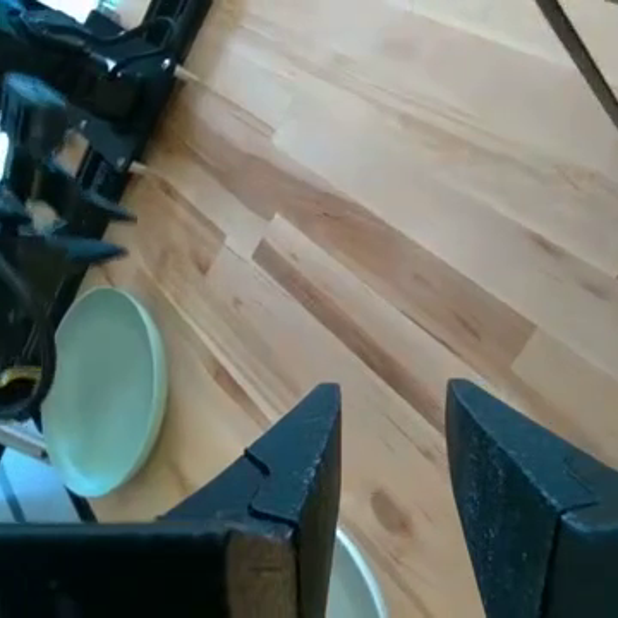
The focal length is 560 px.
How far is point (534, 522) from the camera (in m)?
0.067
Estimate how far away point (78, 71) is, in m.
0.521
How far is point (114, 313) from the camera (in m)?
0.565
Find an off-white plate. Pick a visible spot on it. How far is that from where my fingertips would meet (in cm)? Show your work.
Where the fingertips would meet: at (393, 404), depth ~ 10.9 cm
Off-white plate: at (102, 411), depth ~ 56.9 cm
Ahead = object depth - fingertip depth = 56.9 - 10.9 = 46.0 cm
Right of the fingertips ~ -25.5 cm
Down from the fingertips ~ 8.6 cm
Straight-line distance = sqrt(ahead**2 + right**2 + down**2) = sqrt(46.0**2 + (-25.5)**2 + 8.6**2) = 53.3 cm
